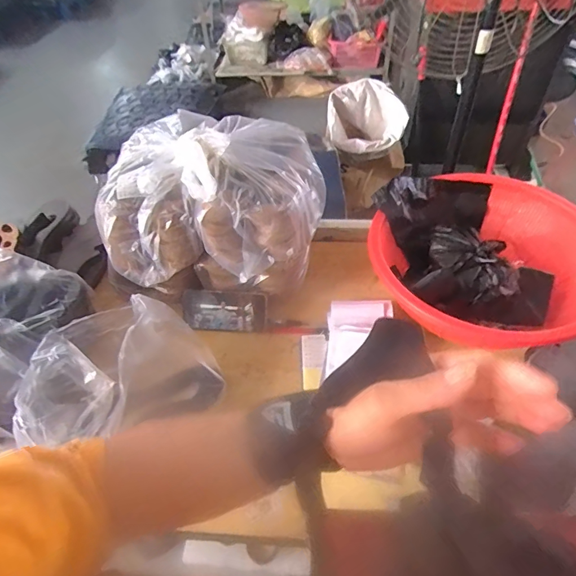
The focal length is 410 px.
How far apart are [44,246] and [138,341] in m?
0.421

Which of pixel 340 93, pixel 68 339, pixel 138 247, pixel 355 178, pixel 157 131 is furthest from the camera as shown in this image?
pixel 355 178

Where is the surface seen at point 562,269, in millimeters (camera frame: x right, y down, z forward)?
(532, -35, 797)

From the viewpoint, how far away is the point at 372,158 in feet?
6.741

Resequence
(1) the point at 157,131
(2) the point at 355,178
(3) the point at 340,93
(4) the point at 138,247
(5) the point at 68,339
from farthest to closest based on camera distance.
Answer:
(2) the point at 355,178 > (3) the point at 340,93 > (1) the point at 157,131 > (4) the point at 138,247 > (5) the point at 68,339

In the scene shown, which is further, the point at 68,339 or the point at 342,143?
the point at 342,143

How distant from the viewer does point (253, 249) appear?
0.740m

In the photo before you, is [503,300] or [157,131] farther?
[157,131]

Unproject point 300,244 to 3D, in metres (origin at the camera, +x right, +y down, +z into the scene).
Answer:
(0.023, -0.080, 0.764)

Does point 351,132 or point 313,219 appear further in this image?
point 351,132

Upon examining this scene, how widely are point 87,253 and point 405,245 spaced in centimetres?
68.9

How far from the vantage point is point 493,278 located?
0.714m

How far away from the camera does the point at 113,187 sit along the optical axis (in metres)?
0.714

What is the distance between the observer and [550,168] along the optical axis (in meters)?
2.358

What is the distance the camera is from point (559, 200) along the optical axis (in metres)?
0.791

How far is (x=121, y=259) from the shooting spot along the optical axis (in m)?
0.735

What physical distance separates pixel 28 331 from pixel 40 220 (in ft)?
1.316

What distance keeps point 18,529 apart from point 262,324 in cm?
57.8

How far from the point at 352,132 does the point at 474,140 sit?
601 mm

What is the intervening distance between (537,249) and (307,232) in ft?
1.602

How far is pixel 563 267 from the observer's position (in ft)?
2.607

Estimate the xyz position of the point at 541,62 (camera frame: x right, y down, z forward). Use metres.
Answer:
(1.107, -0.985, 1.798)

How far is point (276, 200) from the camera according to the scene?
690 millimetres
